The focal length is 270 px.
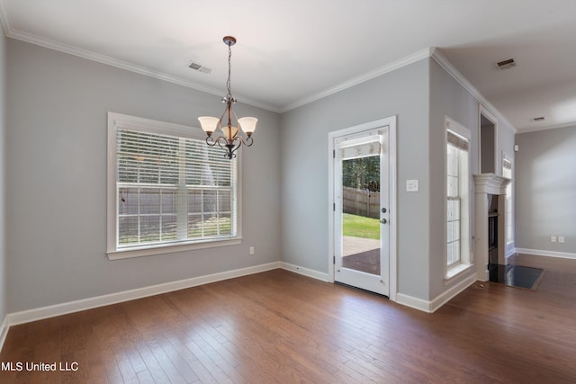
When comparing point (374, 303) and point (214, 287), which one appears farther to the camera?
point (214, 287)

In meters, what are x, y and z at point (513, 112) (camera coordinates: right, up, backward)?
(4.28, 1.50, -5.12)

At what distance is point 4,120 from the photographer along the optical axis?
2514 mm

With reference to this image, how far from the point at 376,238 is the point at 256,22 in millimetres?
2817

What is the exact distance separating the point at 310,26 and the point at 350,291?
3156 millimetres

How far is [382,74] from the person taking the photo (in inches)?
134

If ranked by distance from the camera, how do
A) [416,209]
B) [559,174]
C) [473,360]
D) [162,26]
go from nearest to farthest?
[473,360] → [162,26] → [416,209] → [559,174]

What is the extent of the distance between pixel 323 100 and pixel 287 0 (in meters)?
2.02

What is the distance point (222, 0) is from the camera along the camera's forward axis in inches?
88.3

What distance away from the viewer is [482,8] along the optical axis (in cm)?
234

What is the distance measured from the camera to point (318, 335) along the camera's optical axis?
2.46 m

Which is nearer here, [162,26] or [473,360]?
[473,360]

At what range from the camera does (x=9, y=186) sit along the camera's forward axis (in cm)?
261

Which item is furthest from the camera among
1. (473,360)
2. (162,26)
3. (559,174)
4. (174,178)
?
(559,174)

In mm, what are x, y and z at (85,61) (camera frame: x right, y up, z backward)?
(-2276, 1470, -3037)

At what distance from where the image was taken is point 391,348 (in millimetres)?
2252

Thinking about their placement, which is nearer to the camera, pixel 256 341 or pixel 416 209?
pixel 256 341

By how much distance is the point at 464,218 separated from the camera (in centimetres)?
384

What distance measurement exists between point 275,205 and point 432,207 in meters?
2.60

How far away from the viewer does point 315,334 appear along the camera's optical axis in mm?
2473

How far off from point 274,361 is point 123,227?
240 cm

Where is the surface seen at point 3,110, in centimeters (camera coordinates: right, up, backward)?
(-263, 76, -249)

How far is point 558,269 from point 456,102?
12.5ft
